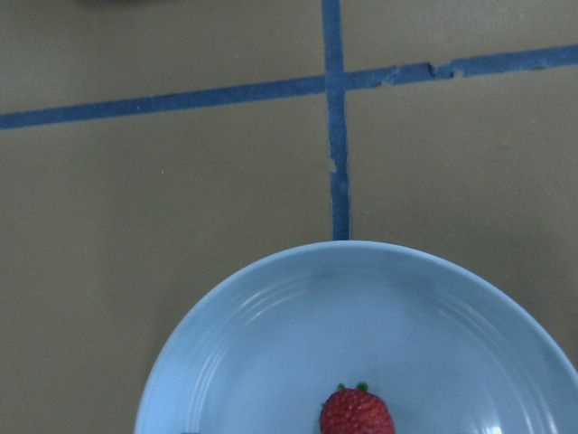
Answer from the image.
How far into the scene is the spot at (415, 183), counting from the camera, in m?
0.206 meters
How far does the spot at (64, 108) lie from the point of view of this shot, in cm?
25.1 centimeters
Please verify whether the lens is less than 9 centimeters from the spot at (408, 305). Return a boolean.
False
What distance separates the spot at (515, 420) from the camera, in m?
0.183 meters
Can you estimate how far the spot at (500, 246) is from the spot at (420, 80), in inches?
3.6 inches
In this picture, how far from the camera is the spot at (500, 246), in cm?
19.5 centimeters
